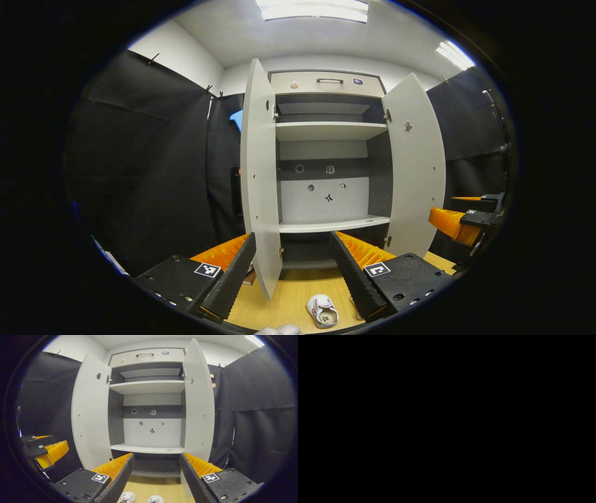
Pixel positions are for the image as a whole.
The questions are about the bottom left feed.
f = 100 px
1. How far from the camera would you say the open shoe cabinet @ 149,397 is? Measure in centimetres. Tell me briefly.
The depth of the open shoe cabinet @ 149,397 is 79.2 cm.
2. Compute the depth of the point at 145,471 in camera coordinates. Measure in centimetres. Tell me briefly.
The point at 145,471 sits 55.5 cm from the camera.
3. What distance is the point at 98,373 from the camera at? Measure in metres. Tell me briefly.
Relative to the camera, the point at 98,373 sits at a depth of 0.418 m.
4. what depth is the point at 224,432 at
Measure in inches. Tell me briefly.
Looking through the camera, the point at 224,432 is about 34.0 in away.
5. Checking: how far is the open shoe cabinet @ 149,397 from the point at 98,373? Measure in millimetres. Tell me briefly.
Between the open shoe cabinet @ 149,397 and the point at 98,373, the distance is 484 mm.
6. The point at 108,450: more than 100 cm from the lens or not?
No
